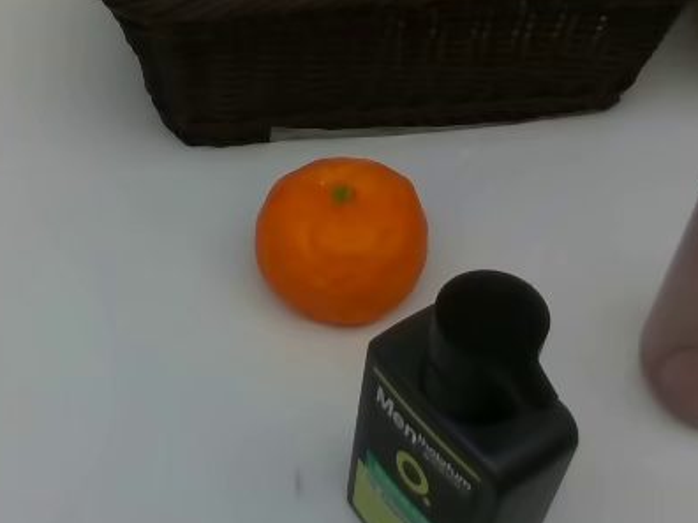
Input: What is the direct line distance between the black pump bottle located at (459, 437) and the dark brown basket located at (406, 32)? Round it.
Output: 24 centimeters
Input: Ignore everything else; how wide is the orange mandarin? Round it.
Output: 7 centimeters
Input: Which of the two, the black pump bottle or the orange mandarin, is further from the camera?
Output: the orange mandarin
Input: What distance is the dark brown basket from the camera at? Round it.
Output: 48 centimeters
